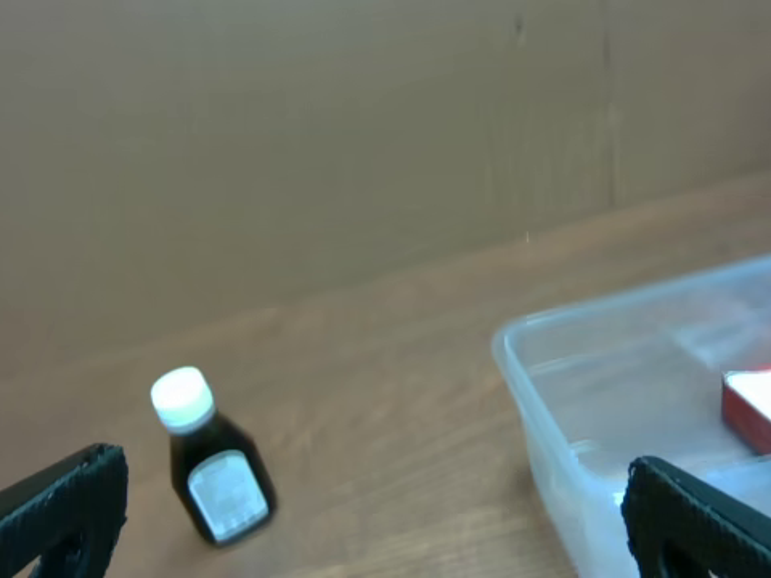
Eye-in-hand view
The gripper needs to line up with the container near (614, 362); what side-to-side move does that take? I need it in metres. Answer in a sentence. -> To line the gripper up with the container near (614, 362), it needs to move 0.15 metres to the right.
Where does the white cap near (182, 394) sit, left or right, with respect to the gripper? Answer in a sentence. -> For alignment with the white cap near (182, 394), the direction of travel is left.
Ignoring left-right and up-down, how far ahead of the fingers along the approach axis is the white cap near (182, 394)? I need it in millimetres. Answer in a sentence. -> The remaining forward travel before the fingers are even with the white cap near (182, 394) is 161 millimetres.
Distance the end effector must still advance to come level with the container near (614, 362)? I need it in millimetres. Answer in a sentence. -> Counting only the direction the gripper points, the container near (614, 362) is ahead of the jaw tips by 195 millimetres.
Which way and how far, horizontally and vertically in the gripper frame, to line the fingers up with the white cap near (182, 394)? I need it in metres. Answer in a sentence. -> Aligning the claw with the white cap near (182, 394) in the gripper frame takes 0.11 metres to the left and 0.10 metres down.
